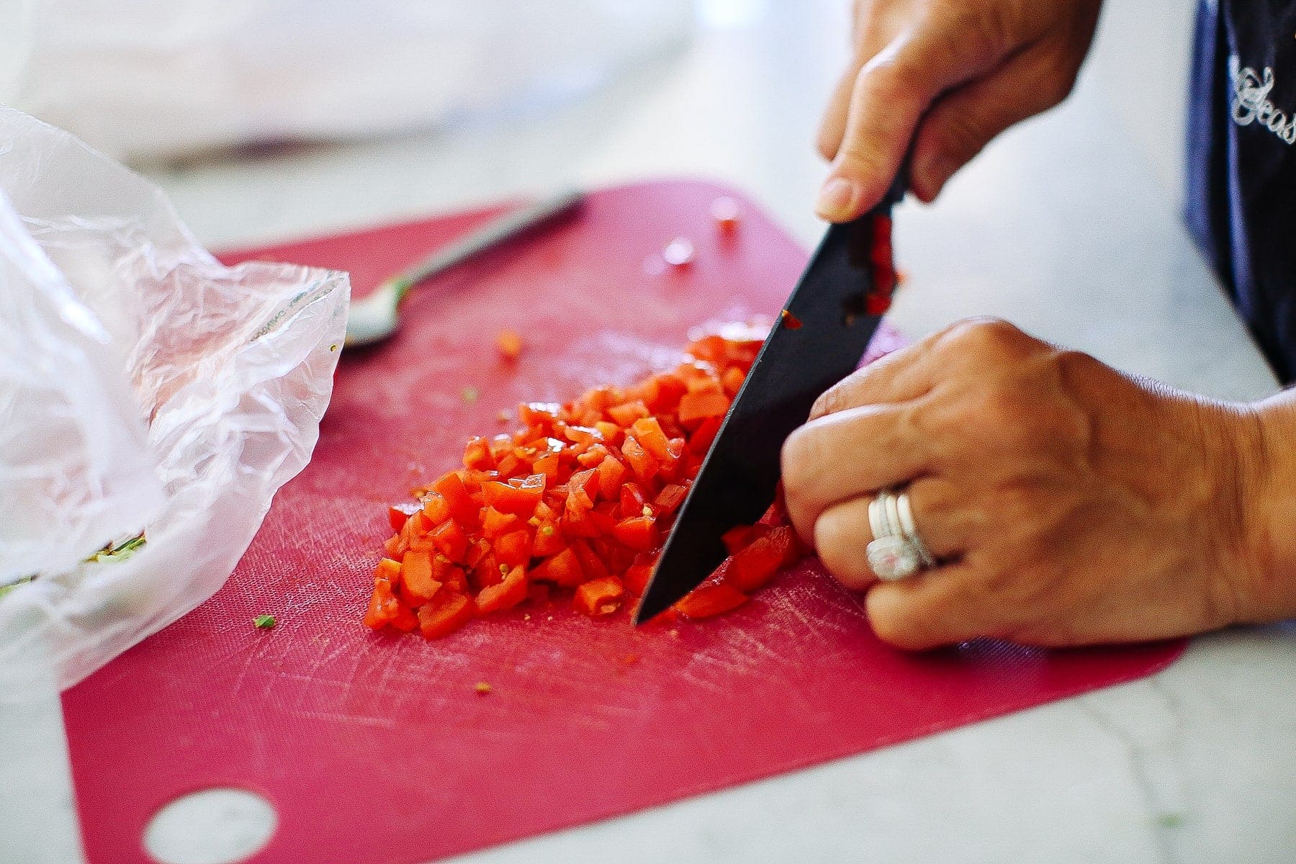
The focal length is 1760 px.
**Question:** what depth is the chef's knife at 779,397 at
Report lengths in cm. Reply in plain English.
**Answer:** From the viewpoint of this photo, the chef's knife at 779,397 is 49.9 cm away.

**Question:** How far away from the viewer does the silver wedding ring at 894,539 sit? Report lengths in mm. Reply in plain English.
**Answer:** The silver wedding ring at 894,539 has a depth from the camera of 440 mm.

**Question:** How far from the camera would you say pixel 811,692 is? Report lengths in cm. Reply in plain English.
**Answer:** Seen from the camera, pixel 811,692 lies at a depth of 44.5 cm.

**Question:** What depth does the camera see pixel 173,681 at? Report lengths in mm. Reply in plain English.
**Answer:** Looking through the camera, pixel 173,681 is about 461 mm away.

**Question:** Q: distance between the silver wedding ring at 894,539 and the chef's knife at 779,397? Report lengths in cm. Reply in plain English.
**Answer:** A string stretched from the silver wedding ring at 894,539 to the chef's knife at 779,397 would measure 7.3 cm.

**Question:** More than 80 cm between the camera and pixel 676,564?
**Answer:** No

